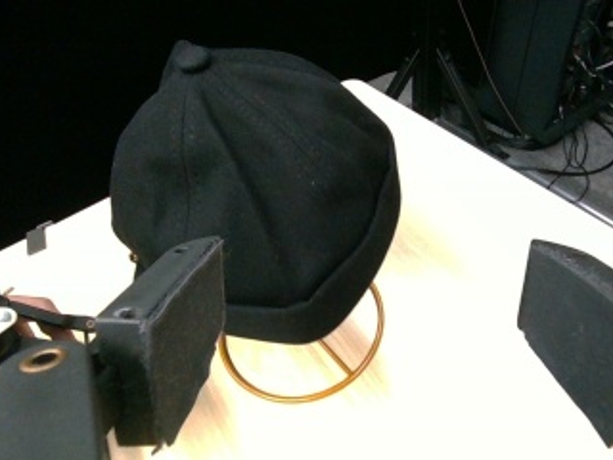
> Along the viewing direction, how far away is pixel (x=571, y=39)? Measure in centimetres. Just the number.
110.5
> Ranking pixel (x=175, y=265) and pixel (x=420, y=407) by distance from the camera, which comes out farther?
pixel (x=420, y=407)
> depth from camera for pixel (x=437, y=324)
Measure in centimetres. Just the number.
36.8
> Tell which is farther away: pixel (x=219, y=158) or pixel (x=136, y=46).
pixel (x=136, y=46)
